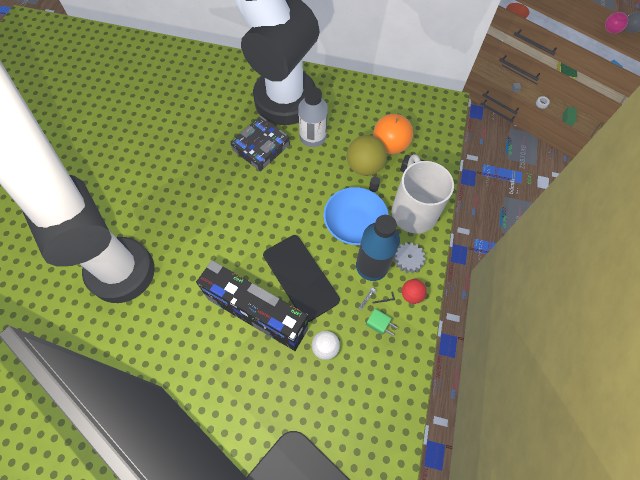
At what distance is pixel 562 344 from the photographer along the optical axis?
0.897m

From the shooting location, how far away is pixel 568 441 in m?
0.798

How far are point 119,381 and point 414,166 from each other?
531mm

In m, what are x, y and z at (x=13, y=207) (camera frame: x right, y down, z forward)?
(-0.545, -0.058, 0.797)

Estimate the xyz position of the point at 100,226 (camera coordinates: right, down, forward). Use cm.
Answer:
(-27.1, -1.7, 55.3)

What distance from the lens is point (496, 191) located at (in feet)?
6.083

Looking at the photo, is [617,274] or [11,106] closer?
[11,106]

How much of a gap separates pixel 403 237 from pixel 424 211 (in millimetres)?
83

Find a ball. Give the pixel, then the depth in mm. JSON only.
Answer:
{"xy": [366, 155], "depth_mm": 778}

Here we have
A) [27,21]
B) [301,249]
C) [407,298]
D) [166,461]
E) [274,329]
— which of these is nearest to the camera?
[166,461]

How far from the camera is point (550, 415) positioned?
88.0 cm

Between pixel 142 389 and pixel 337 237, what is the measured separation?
1.289ft

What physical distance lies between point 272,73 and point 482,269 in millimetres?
1096

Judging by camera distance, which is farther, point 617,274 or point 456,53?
point 456,53

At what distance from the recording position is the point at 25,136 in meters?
0.420

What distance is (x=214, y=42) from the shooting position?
3.800 feet

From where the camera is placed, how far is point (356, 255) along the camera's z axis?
77.0 centimetres

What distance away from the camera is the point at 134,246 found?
732 mm
